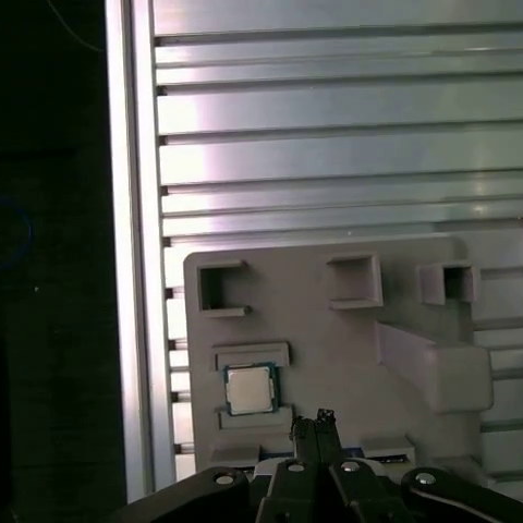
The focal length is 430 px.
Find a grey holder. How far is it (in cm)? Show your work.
Position in the image: (450, 373)
Edge pixels: (424, 401), (439, 343)
Apparent span = sqrt((439 - 424)**2 + (401 - 343)**2) = 60 px
Actual span ~ 2.8 cm
Distance = focal length * actual span / apparent span = 430 * 2.8 / 60 = 20.1 cm
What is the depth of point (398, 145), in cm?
34.1
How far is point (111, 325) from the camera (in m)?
1.17
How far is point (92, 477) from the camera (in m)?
1.15
